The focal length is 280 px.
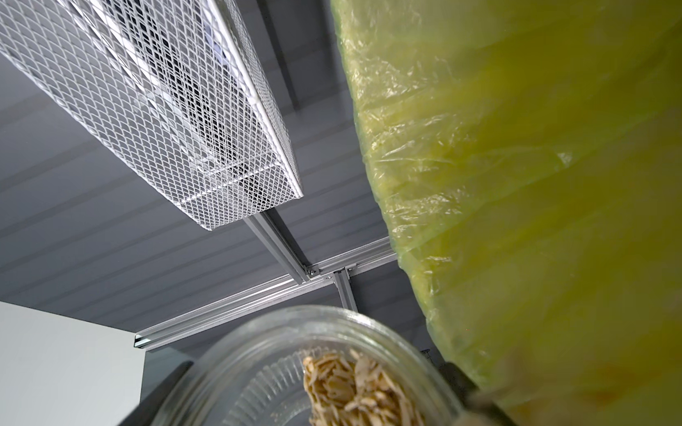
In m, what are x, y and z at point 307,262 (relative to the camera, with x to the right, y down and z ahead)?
(-0.084, 0.112, 0.662)

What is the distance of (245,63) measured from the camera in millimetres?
167

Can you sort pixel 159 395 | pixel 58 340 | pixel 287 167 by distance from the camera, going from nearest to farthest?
pixel 159 395, pixel 287 167, pixel 58 340

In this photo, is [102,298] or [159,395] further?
[102,298]

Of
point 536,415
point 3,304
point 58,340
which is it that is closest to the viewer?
point 536,415

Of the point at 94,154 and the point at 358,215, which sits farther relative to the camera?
the point at 358,215

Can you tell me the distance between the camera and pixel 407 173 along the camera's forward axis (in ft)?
0.63

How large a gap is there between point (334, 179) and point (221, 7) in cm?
32.7

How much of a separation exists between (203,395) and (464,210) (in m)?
0.17

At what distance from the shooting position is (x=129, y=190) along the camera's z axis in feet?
1.17

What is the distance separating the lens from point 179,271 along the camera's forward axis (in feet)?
1.74

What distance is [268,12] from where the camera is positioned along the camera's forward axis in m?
0.26

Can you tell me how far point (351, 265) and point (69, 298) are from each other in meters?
0.58

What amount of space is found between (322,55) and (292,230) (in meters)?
0.32

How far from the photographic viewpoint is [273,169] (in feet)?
0.77

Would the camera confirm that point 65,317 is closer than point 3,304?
No

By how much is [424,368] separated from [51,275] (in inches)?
24.72

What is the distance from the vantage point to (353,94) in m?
0.19

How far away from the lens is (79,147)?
0.29m

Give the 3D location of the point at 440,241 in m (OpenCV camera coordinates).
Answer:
(0.066, 0.018, 0.190)

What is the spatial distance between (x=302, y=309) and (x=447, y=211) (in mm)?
132

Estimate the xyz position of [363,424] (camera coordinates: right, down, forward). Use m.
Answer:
(0.006, 0.058, 0.080)

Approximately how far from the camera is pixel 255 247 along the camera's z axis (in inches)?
21.66
